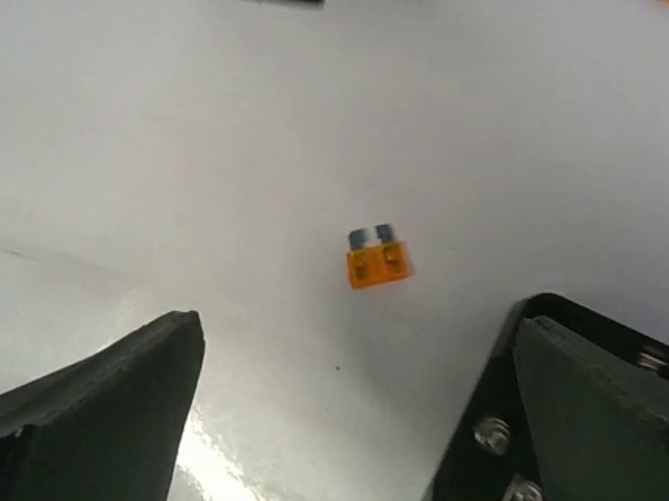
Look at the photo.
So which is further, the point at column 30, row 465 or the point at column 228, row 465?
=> The point at column 228, row 465 lies farther out.
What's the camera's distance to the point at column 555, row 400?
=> I'd say 12.0 cm.
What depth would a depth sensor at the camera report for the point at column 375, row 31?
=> The point at column 375, row 31 sits about 20.9 cm away.
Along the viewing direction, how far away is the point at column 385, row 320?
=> The depth is 19.8 cm.
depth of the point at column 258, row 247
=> Around 20.8 cm.
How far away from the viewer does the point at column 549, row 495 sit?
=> Its depth is about 12.6 cm.
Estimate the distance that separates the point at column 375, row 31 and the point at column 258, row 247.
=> Somewhere around 8.3 cm.
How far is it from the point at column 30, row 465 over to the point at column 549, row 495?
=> roughly 9.9 cm
